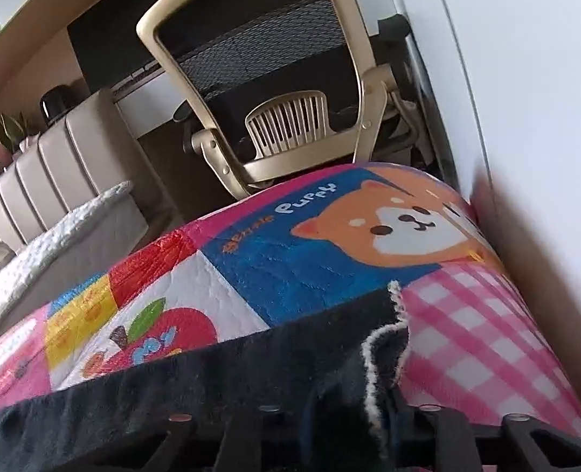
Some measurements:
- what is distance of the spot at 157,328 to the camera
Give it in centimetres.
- 29.6 cm
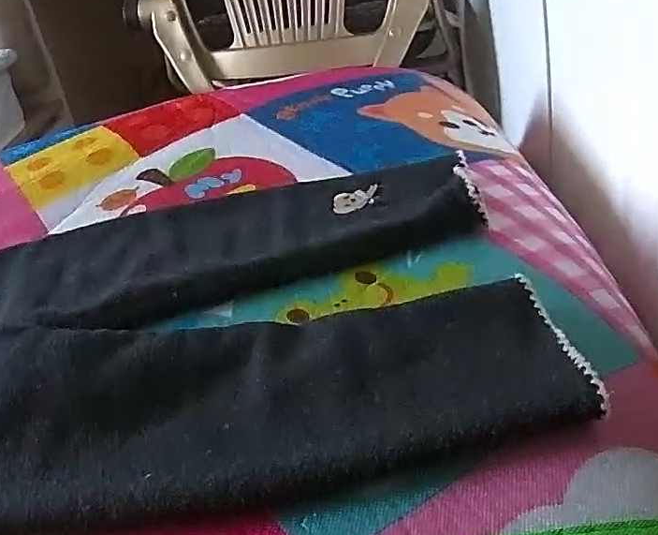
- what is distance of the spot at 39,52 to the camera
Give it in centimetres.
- 143.6 cm
